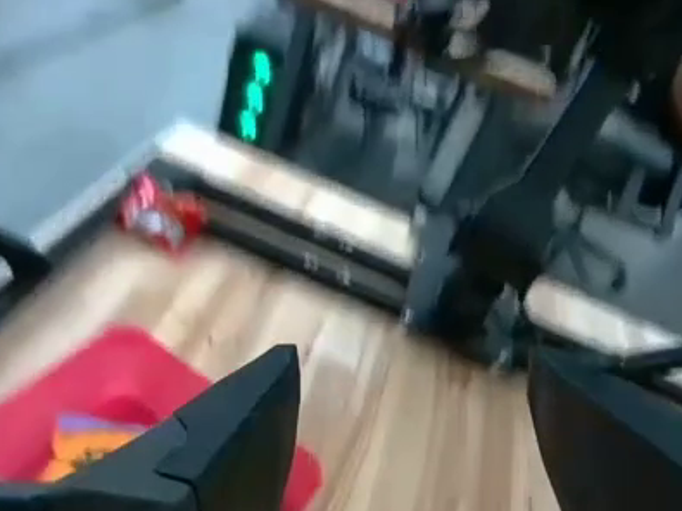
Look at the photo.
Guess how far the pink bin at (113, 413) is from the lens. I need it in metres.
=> 0.419 m
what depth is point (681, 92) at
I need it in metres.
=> 1.589 m
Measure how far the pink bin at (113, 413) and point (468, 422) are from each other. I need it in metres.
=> 0.308 m
